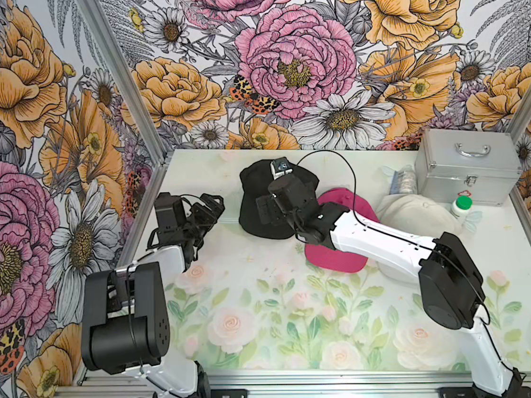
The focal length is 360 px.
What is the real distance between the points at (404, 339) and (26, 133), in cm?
91.1
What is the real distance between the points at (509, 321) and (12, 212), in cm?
109.1
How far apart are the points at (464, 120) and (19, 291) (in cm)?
123.5
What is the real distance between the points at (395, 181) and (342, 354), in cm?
55.3
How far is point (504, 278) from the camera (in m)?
0.949
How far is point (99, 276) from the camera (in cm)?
49.0
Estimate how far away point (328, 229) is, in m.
0.646
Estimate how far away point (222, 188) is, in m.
1.144
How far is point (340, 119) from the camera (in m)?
1.178
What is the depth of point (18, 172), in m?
0.681
